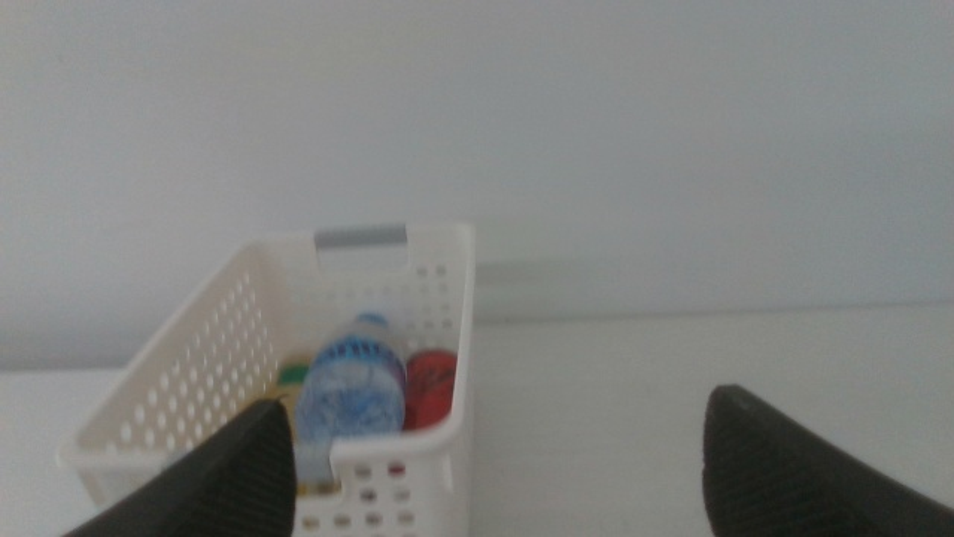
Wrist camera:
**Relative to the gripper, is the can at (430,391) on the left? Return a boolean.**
true

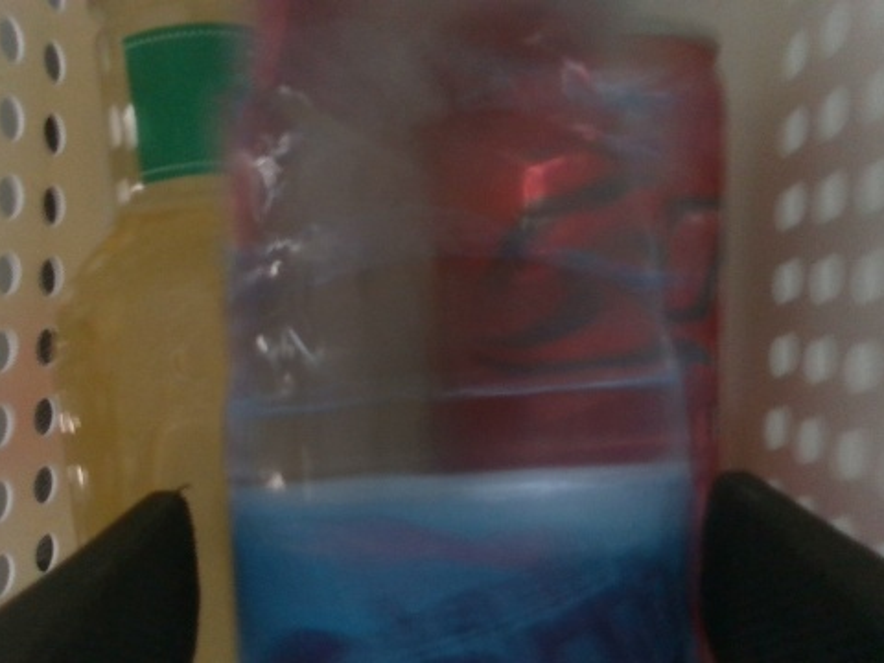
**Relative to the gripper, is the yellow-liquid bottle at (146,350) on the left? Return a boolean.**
true

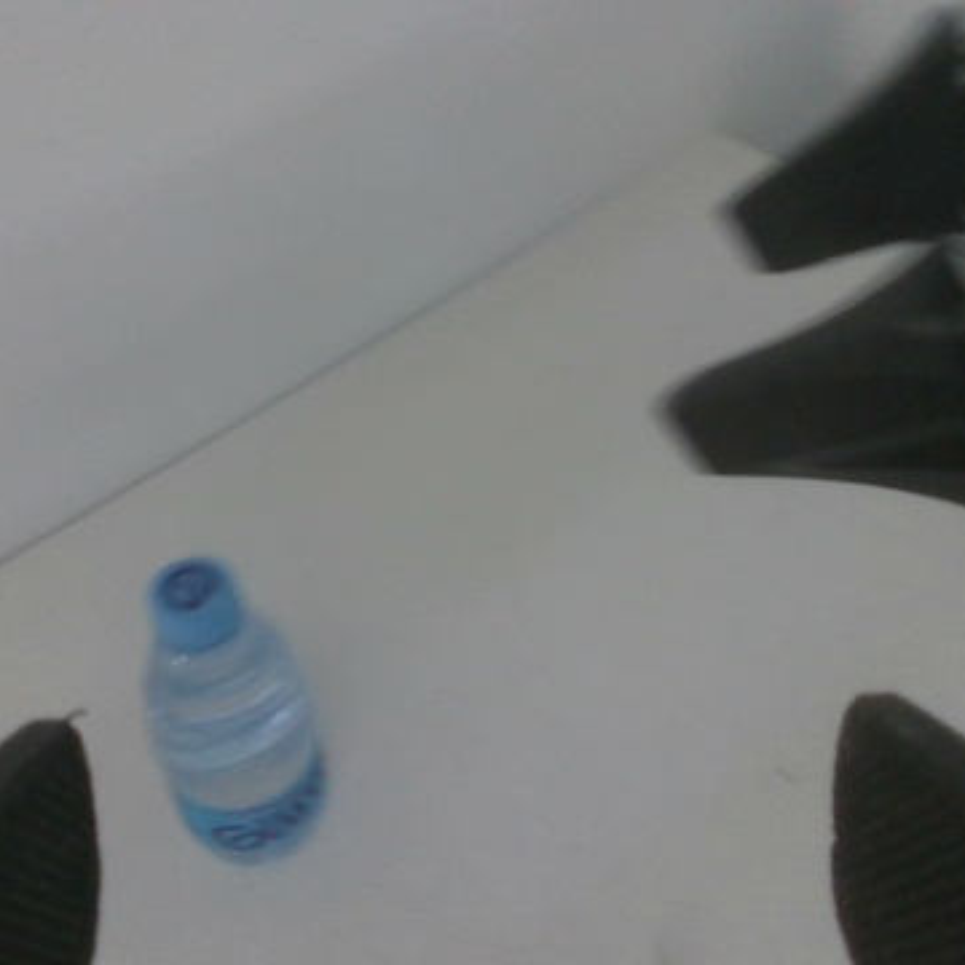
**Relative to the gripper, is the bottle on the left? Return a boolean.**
true

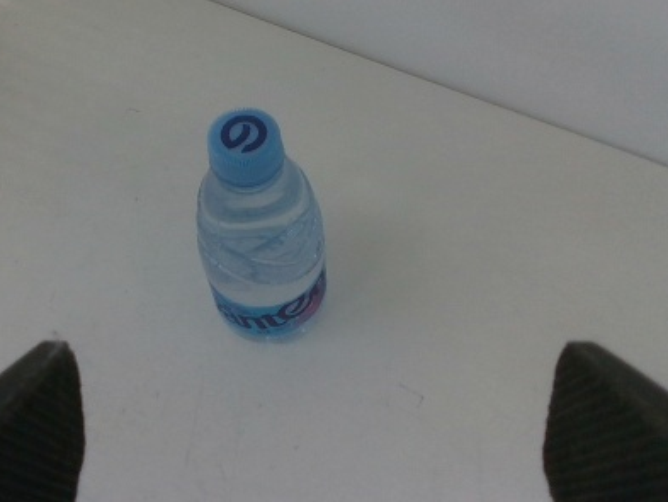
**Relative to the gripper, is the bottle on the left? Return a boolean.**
true

